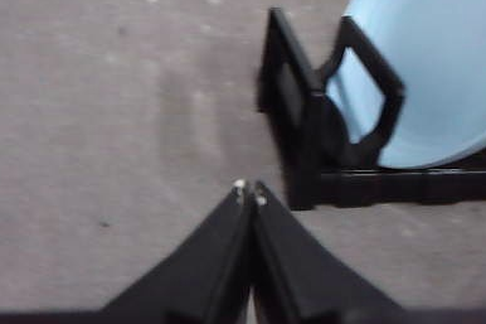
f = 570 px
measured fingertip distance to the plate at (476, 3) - 0.282 m
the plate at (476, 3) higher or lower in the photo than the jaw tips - higher
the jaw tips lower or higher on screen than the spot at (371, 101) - lower
